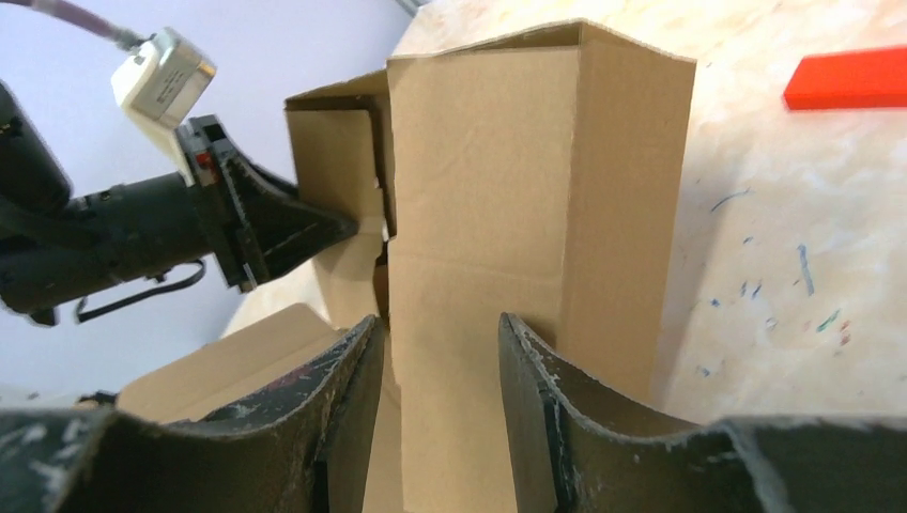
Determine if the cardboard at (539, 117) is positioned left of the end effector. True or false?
False
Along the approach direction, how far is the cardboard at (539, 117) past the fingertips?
1.3in
